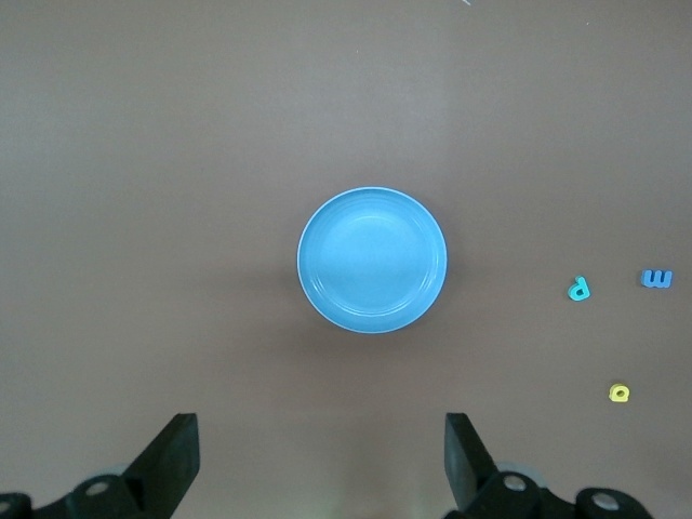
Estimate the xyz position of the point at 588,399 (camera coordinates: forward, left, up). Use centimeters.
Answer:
(61.1, -35.2, -19.9)

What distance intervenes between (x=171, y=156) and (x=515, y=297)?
0.505 metres

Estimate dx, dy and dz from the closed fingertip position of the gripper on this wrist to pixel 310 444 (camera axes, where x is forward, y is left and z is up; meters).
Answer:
(0.469, 0.048, -0.212)

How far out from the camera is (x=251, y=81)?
532mm

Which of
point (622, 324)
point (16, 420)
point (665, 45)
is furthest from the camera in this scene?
point (16, 420)

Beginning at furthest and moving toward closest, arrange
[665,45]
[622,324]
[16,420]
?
1. [16,420]
2. [622,324]
3. [665,45]

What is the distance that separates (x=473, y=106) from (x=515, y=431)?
1.542 feet

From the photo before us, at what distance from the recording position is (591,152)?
542mm

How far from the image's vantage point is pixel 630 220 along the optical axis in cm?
55.8

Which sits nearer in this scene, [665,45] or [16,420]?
[665,45]

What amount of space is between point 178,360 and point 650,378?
687 millimetres

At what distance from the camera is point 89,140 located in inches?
21.64

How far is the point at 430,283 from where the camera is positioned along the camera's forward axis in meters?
0.562

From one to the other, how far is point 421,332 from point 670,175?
38.8cm

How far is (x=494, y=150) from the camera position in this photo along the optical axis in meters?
0.543

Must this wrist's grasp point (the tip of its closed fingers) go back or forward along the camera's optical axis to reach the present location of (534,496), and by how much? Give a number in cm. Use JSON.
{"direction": "back", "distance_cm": 6.5}

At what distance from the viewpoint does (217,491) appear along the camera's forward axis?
0.653m

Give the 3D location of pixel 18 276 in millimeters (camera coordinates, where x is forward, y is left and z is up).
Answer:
(589, 468, -17)

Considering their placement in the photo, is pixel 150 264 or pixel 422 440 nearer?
pixel 150 264

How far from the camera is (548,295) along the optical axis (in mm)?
581

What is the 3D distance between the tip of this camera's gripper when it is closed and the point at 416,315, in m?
0.414

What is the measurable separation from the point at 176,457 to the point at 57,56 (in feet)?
1.982

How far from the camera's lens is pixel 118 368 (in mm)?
614

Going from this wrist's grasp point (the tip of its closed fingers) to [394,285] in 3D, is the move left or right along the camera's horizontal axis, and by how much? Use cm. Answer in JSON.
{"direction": "right", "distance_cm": 7.1}

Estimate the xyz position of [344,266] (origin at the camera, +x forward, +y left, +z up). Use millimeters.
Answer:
(568, 7, -3)

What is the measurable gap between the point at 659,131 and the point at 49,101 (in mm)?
791
